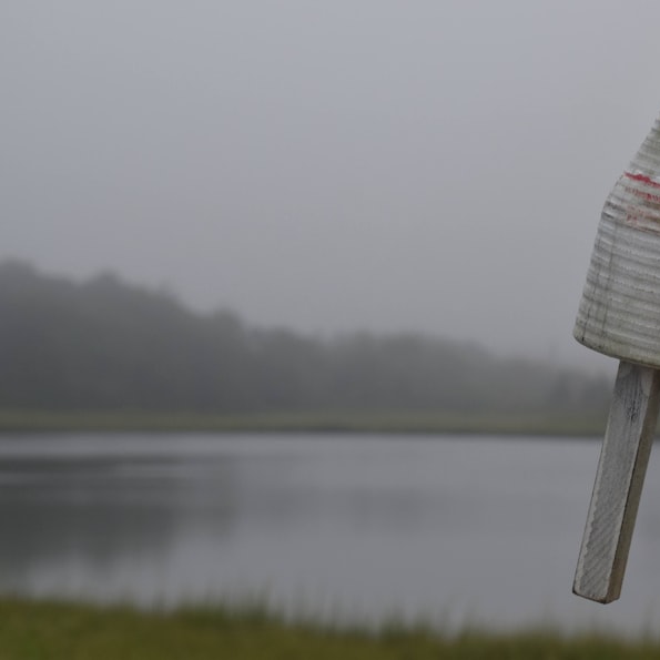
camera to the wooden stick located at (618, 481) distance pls Approx. 1.21 metres.
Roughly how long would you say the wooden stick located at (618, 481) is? Approx. 0.18 metres.
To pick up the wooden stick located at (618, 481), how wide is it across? Approx. 0.04 metres.
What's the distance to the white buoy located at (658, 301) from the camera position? Approx. 1.20 metres.
